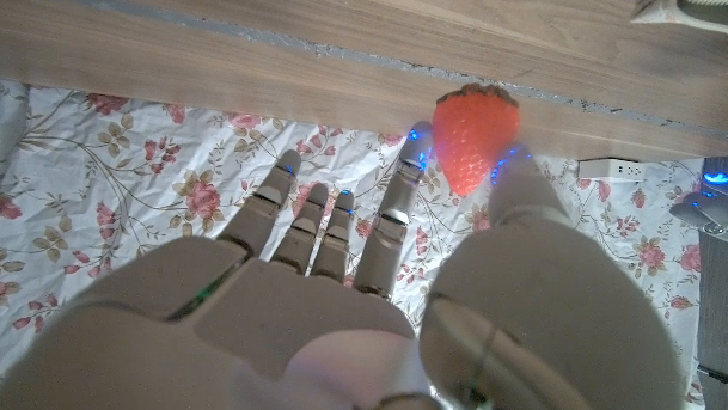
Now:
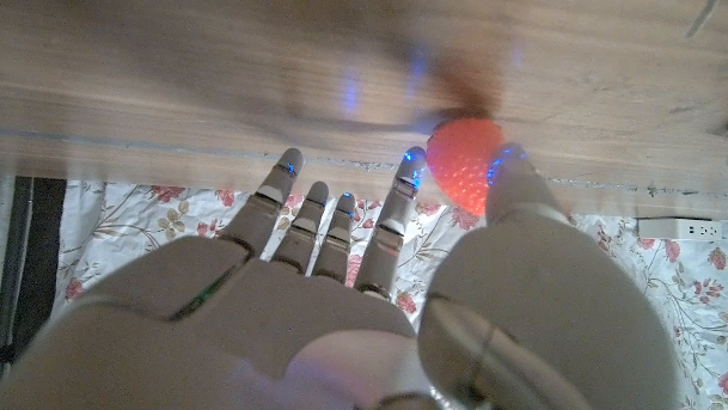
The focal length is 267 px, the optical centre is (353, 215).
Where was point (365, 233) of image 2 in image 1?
[327, 161]
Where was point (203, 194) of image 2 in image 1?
[149, 108]
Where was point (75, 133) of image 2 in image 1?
out of view
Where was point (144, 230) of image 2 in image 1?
[82, 144]
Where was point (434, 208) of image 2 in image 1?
[396, 139]
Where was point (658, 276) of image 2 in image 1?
[589, 213]
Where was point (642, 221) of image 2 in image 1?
[582, 163]
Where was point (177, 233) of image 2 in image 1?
[121, 150]
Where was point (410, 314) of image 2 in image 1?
hidden
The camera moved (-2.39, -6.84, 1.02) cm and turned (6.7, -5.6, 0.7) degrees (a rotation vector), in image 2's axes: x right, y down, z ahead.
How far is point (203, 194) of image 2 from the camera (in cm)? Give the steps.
Match in image 1: (149, 108)
Lens distortion: small, but non-square pixels can throw off triangulation
Depth ≈ 47.1 cm
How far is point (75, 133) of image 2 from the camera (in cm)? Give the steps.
Match in image 1: out of view, so can't triangulate
Depth ≈ 20.0 cm
